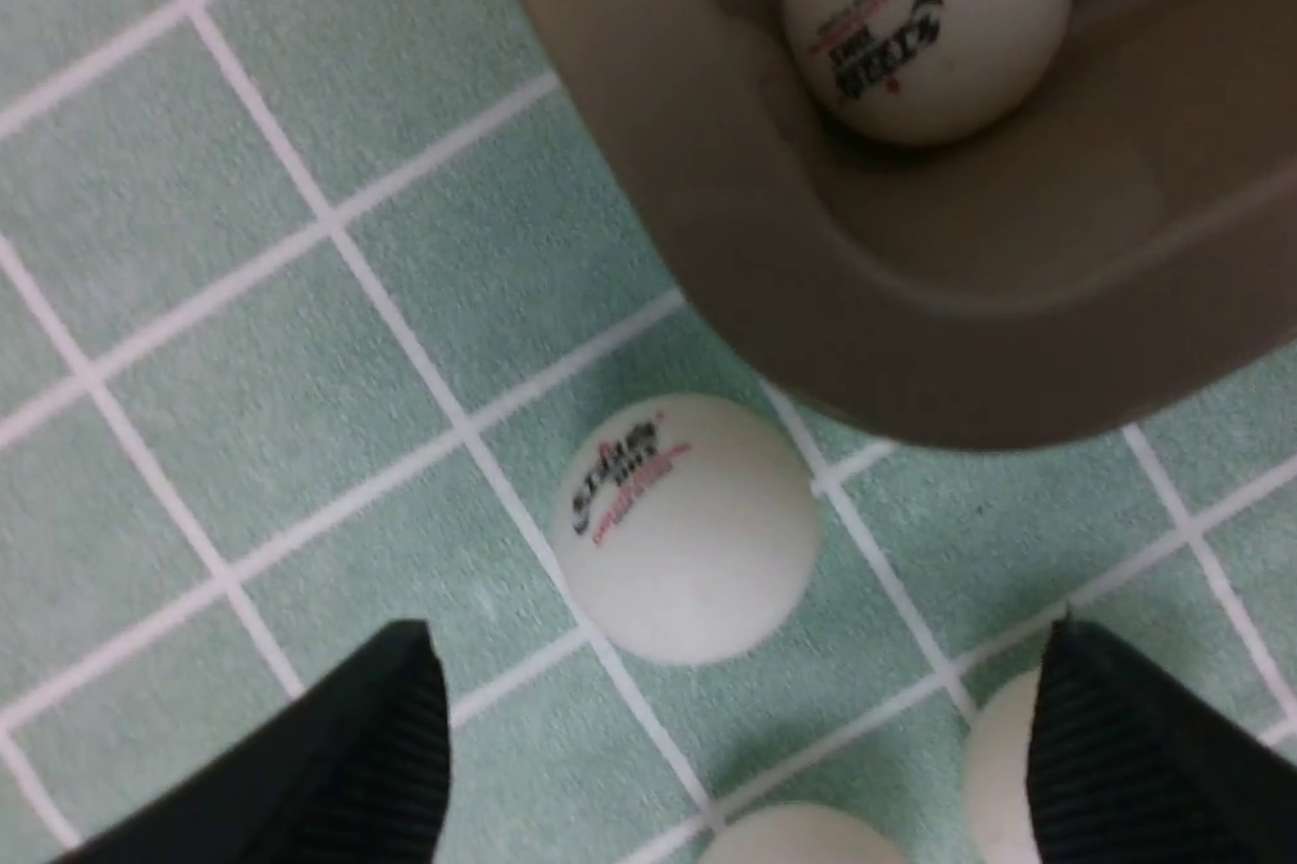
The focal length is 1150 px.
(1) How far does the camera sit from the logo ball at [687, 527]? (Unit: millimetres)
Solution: roughly 159mm
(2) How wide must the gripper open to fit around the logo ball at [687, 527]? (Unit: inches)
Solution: roughly 1.5in
